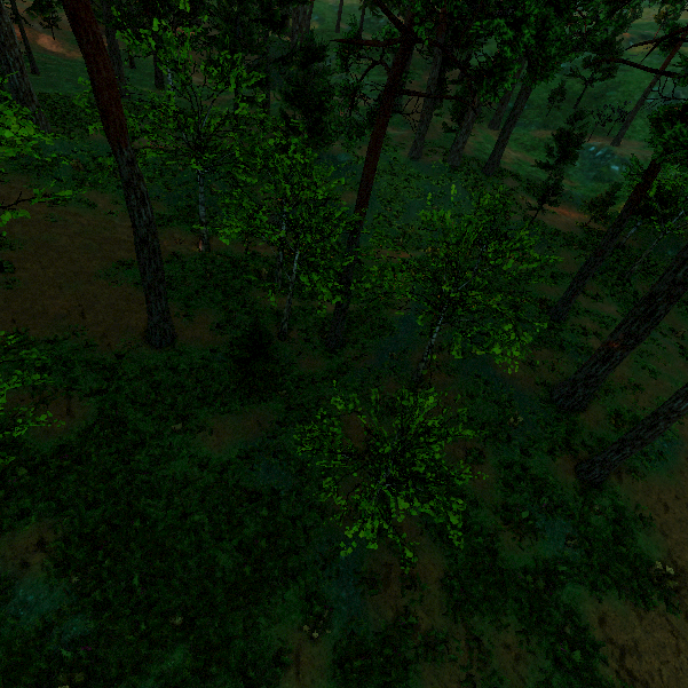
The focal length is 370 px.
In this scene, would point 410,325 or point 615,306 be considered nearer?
point 410,325

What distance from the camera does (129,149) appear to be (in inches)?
401

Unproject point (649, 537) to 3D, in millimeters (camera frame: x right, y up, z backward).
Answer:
(10144, -6424, -11913)

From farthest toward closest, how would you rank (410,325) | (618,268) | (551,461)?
(618,268), (410,325), (551,461)

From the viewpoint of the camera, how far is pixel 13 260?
52.5ft

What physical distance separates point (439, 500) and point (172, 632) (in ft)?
22.6

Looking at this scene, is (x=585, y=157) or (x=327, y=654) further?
(x=585, y=157)

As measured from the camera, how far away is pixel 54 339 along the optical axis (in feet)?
44.7

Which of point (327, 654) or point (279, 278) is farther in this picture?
point (279, 278)

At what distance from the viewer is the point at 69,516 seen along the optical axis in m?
9.78

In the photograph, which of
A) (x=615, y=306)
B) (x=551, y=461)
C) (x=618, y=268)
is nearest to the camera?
(x=551, y=461)

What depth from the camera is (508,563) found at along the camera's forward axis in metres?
10.6

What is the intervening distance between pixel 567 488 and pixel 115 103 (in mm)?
17803

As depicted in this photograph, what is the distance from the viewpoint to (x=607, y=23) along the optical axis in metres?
9.19

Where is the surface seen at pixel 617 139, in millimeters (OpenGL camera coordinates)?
(28130, 21020, -37305)

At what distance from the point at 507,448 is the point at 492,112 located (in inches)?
1771

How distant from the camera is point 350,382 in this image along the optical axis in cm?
1562

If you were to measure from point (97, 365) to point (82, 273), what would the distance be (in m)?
5.87

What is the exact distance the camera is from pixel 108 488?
1056 centimetres

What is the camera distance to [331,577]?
9852 mm

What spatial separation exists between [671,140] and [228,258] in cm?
1848

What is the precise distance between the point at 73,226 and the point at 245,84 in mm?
10981

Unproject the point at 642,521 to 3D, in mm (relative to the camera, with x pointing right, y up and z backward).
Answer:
(10140, -6025, -12190)
